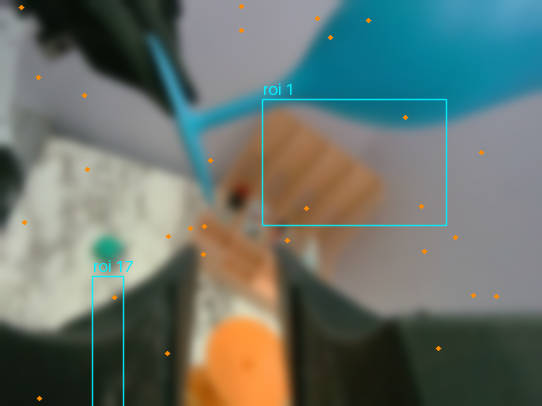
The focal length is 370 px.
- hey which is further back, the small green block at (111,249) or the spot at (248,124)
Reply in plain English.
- The spot at (248,124) is farther.
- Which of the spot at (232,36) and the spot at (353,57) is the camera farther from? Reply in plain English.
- Looks like the spot at (232,36).
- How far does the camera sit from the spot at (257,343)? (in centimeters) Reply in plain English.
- That's 30.1 centimetres.
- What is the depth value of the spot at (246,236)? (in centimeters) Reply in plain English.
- I'd estimate 89.2 centimetres.
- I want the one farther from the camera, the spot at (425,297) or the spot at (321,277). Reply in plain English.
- I think the spot at (321,277).
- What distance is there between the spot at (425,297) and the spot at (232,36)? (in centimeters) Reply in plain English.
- They're about 65.6 centimetres apart.
